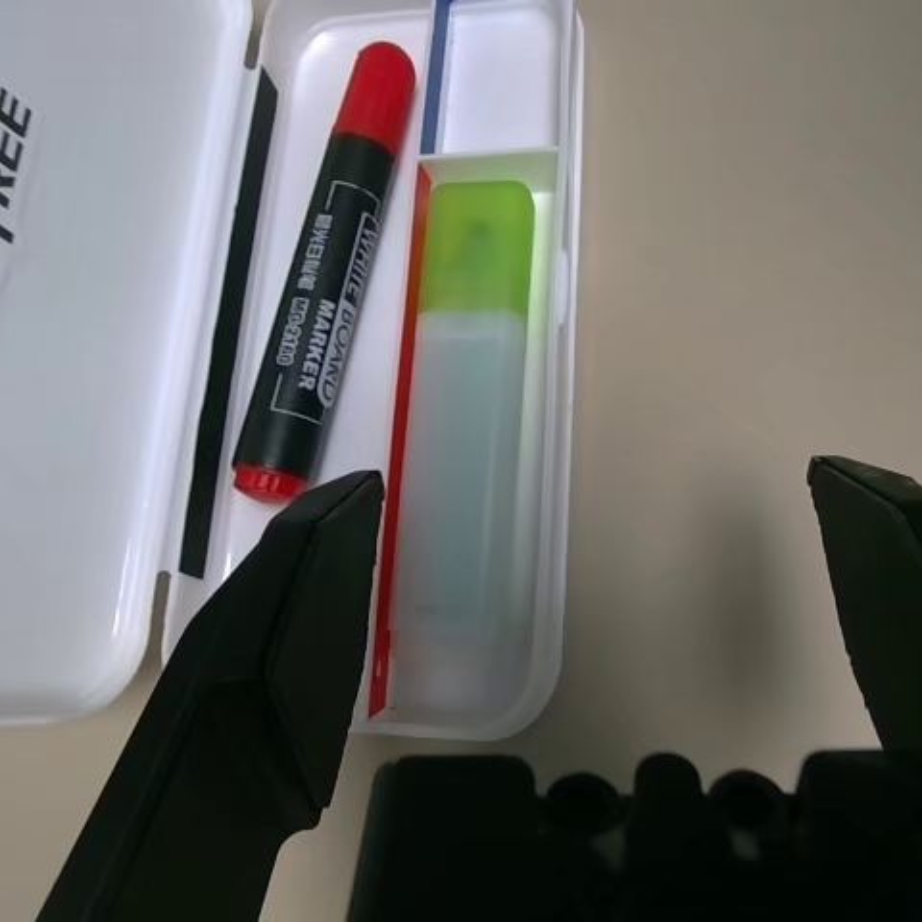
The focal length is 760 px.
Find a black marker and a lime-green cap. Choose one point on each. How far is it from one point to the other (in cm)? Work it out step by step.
Black marker: pixel (292, 404), depth ~ 17.4 cm
Lime-green cap: pixel (481, 221), depth ~ 18.3 cm
Difference across the image ~ 6.2 cm
Depth difference = 18.3 - 17.4 = 0.9 cm
Distance = sqrt(difference across the image**2 + depth difference**2) = sqrt(6.2**2 + 0.9**2) = 6.3 cm
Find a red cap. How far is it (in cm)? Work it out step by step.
Pixel: (377, 100)
Opposite edges: (350, 84), (410, 105)
Size in pixels = sqrt((410 - 350)**2 + (105 - 84)**2) = 64 px
Real size ~ 1.6 cm
Depth = focal length * real size / size in pixels = 760 * 1.6 / 64 = 19.0 cm
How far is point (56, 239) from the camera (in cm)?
16.3
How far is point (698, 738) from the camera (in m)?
0.159
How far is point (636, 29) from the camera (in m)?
0.208
